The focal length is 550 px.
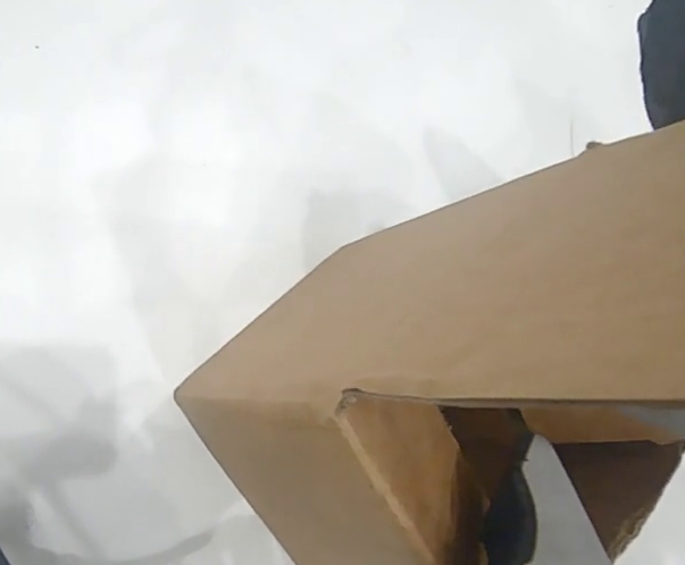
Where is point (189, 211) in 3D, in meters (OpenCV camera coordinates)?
(-0.043, -0.020, 0.157)

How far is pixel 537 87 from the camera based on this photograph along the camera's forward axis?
262 mm

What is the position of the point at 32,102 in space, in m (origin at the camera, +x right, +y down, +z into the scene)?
(-0.077, -0.046, 0.137)

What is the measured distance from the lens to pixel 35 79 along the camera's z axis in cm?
13.9

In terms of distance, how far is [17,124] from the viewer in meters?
0.134

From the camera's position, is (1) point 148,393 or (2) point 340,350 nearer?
(2) point 340,350

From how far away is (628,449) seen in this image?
143 mm

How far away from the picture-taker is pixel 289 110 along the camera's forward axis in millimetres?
184

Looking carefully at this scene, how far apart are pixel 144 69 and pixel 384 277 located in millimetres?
88

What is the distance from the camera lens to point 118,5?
0.156 meters

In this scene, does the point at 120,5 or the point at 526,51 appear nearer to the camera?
the point at 120,5

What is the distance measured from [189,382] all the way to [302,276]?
0.173 ft

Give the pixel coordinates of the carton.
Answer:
(627, 285)

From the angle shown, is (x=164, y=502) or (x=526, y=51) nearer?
(x=164, y=502)

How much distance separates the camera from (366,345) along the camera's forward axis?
0.105 m

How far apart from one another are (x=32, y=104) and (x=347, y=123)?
0.099 meters

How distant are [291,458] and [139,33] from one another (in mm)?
124

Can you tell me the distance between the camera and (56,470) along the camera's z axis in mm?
121
